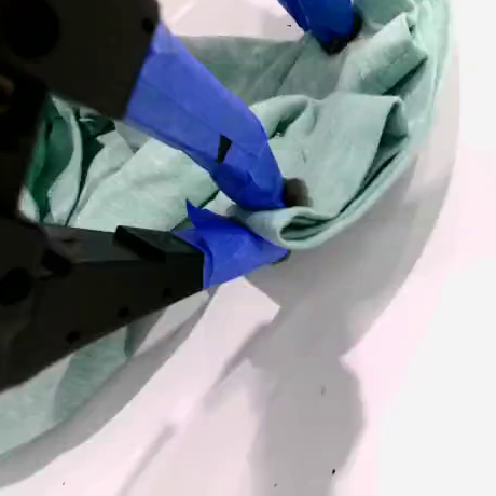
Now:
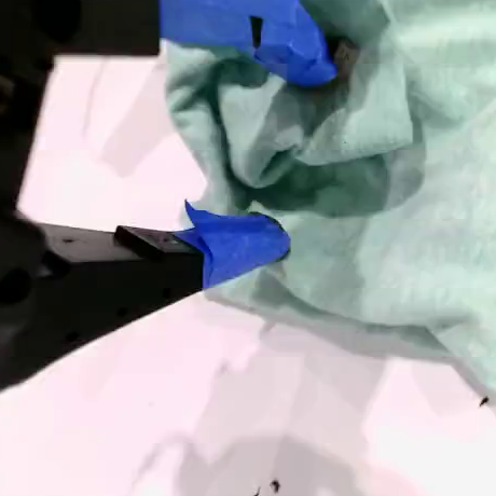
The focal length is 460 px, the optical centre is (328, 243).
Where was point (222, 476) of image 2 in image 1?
out of view
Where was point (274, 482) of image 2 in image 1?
out of view
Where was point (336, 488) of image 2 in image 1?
out of view
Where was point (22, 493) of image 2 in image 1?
out of view
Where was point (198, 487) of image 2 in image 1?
out of view
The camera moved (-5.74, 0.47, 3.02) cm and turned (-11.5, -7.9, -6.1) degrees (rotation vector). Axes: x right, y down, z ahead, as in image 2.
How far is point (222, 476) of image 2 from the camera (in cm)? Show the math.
Match in image 1: out of view, so can't triangulate
Depth by eye ~ 16.3 cm
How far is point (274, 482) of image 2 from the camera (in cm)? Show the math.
Match in image 1: out of view, so can't triangulate
Depth by eye ~ 15.6 cm
